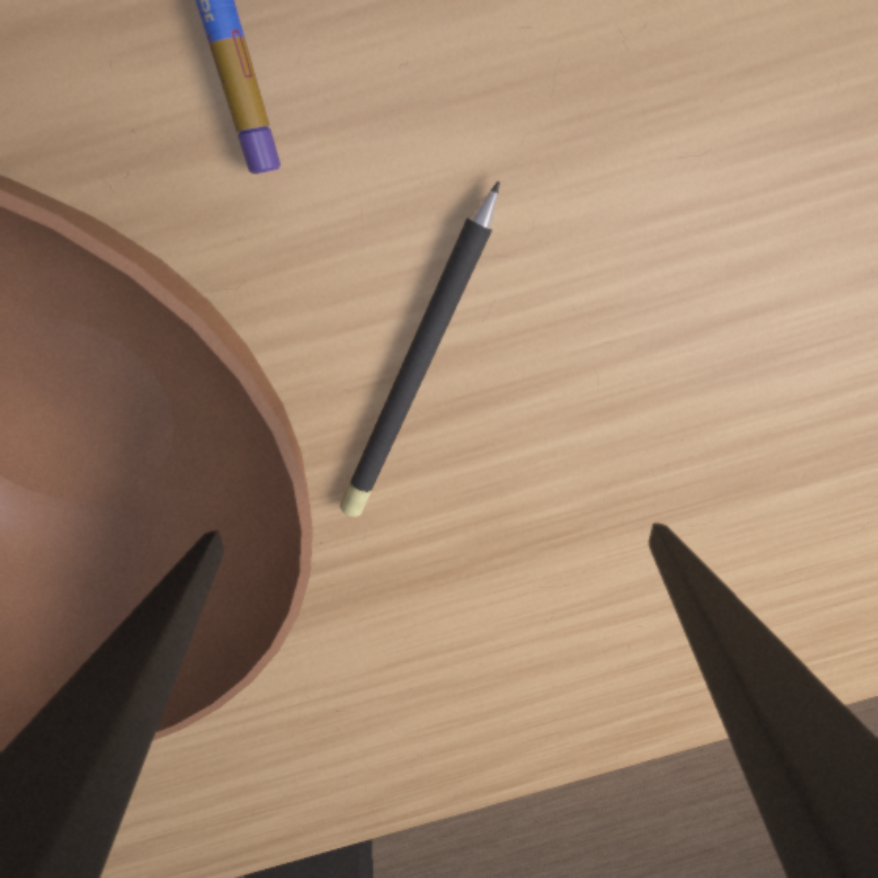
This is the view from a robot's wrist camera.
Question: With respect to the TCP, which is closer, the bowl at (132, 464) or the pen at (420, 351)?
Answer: pen

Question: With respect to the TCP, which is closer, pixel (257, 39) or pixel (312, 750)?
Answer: pixel (257, 39)

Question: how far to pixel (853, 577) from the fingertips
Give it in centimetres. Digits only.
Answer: 29.4

